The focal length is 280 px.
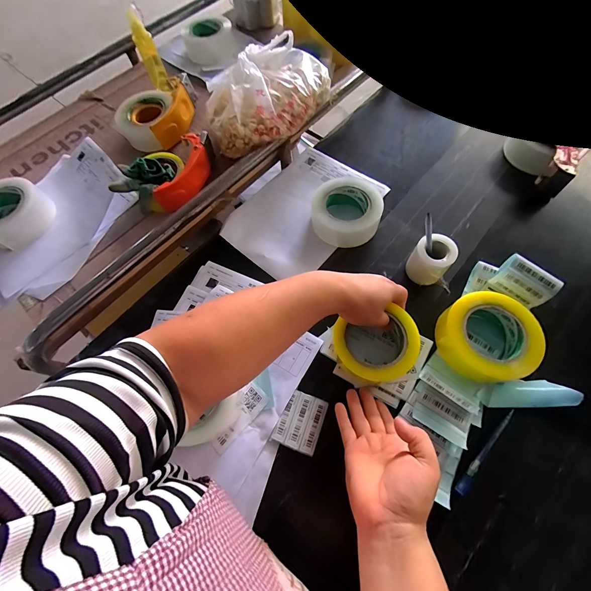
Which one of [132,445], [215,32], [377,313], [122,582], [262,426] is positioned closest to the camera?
[122,582]

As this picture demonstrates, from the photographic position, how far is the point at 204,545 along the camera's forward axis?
202 millimetres

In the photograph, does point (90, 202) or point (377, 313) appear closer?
point (377, 313)

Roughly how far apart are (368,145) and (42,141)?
699 mm

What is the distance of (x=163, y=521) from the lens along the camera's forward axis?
0.641 feet

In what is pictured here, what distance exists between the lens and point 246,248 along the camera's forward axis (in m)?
0.520

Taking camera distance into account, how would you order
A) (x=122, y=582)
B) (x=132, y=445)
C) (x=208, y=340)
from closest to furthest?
(x=122, y=582), (x=132, y=445), (x=208, y=340)

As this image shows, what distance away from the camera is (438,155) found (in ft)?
1.951

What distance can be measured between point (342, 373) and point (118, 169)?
0.513 meters

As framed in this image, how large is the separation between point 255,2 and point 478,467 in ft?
3.505

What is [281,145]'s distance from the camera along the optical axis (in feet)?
1.838

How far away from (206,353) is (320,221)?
32.0cm

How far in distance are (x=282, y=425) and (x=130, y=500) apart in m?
0.222

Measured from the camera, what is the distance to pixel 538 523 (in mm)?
345

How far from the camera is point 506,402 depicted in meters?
0.392

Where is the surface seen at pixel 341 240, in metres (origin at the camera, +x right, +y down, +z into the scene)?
(0.084, -0.099, 0.515)

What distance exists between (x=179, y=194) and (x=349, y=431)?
473 mm

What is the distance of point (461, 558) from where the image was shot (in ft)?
1.096

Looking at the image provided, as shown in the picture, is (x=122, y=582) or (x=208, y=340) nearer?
(x=122, y=582)

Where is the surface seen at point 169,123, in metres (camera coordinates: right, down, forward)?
(-0.251, -0.343, 0.565)

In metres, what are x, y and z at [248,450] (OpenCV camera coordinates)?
(-0.066, 0.215, 0.395)

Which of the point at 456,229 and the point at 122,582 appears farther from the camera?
the point at 456,229

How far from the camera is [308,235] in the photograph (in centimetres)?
53.1
